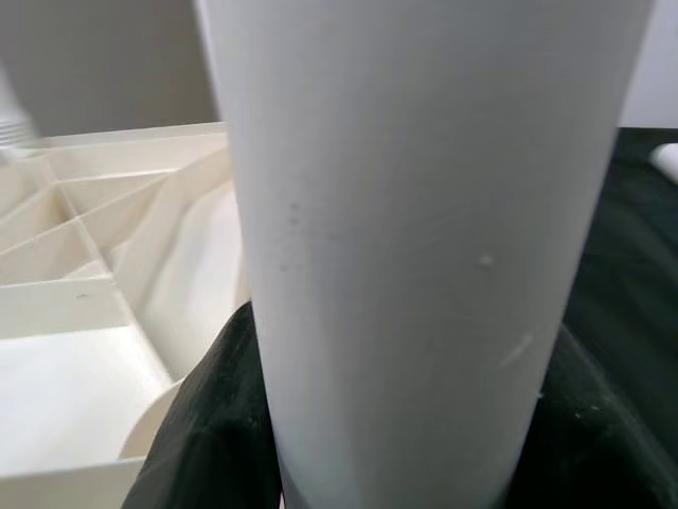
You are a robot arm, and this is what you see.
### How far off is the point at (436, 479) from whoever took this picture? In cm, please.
5.6

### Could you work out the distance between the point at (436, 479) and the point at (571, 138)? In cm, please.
4.5

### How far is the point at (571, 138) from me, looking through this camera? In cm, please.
4.7

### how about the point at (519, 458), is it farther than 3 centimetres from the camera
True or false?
True.

